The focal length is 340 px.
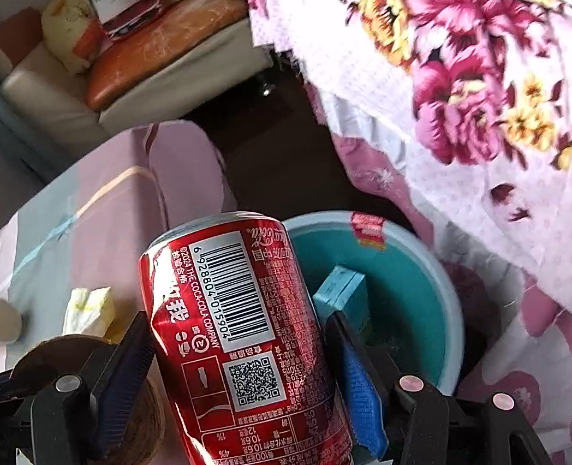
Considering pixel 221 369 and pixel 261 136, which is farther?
pixel 261 136

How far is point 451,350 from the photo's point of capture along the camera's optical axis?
20.9 cm

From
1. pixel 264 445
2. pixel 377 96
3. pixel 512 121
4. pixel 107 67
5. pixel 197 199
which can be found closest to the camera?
pixel 264 445

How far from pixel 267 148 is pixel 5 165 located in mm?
973

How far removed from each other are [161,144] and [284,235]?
1.399 feet

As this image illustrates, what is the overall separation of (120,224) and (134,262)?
0.06 m

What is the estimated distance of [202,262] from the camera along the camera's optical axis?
96 mm

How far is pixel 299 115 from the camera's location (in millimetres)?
1154

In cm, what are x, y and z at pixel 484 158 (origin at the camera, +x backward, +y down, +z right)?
(-24.2, -6.1, 16.9)

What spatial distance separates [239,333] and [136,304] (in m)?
0.20

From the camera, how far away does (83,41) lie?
3.352ft

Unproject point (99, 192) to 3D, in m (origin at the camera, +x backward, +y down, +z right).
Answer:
(-0.372, -0.051, -0.232)

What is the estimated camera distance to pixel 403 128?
0.35m

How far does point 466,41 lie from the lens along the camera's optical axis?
8.00 inches

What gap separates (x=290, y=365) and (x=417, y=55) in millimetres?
260

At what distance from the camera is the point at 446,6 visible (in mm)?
216

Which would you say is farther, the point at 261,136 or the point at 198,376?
the point at 261,136

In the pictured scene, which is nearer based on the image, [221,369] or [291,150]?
[221,369]

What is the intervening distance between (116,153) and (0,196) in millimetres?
822

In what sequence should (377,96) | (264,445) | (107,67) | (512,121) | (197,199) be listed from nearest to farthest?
(264,445) < (512,121) < (377,96) < (197,199) < (107,67)

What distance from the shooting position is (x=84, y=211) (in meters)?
0.36

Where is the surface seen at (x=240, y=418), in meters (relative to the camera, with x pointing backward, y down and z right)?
(-0.085, 0.053, -0.012)

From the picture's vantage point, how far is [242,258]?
99mm
